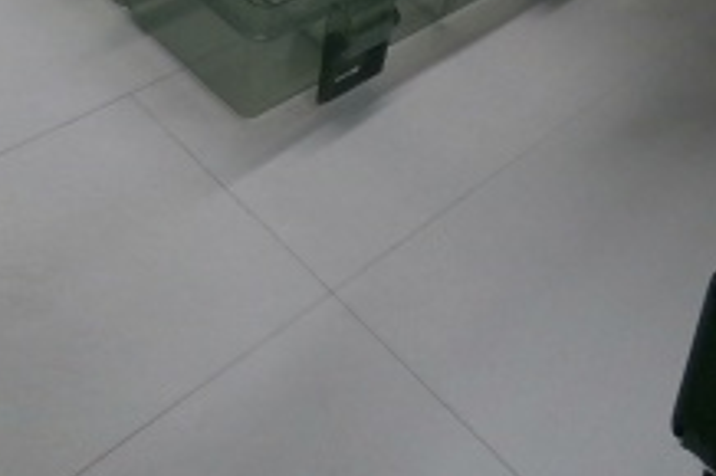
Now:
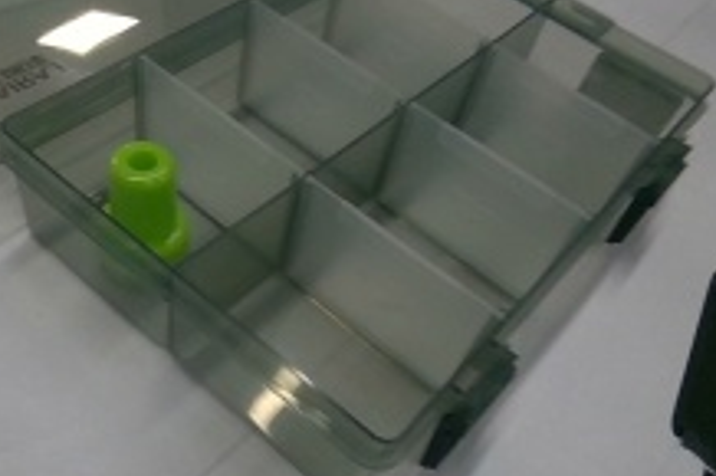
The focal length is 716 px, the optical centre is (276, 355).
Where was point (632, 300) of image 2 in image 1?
[545, 30]
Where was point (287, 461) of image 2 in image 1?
[208, 90]
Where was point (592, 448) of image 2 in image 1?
[477, 120]
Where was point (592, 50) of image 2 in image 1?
out of view
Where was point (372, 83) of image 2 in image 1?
out of view
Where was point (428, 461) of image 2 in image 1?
[323, 93]
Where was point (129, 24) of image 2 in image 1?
out of view
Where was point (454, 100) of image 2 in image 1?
out of view
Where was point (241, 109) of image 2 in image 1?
out of view
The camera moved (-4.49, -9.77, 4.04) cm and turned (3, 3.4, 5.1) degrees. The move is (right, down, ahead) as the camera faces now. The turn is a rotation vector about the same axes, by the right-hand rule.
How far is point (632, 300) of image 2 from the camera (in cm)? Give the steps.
Same point in image 1: (545, 30)
Lens distortion: small
With the camera's turn undone = (545, 30) rotated by (-3, -3.4, -5.1) degrees = (465, 60)
Shift in y = 60 - 300 = -240 px
Pixels from centre = 60 - 355 = -295 px
Depth = (focal length * move down - pixels from centre * move ahead) / shift = (716 * (-9.77) - (-295) * 4.04) / (-240) = (-6995.32 - (-1191.8)) / (-240) = -5803.52 / (-240) = 24.2 cm
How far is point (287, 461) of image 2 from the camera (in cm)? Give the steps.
Same point in image 1: (208, 90)
Lens distortion: small
With the camera's turn undone = (208, 90) rotated by (-3, -3.4, -5.1) degrees = (145, 139)
Shift in y = 139 - 461 = -322 px
Pixels from centre = 139 - 355 = -216 px
Depth = (focal length * move down - pixels from centre * move ahead) / shift = (716 * (-9.77) - (-216) * 4.04) / (-322) = (-6995.32 - (-872.64)) / (-322) = -6122.68 / (-322) = 19.0 cm
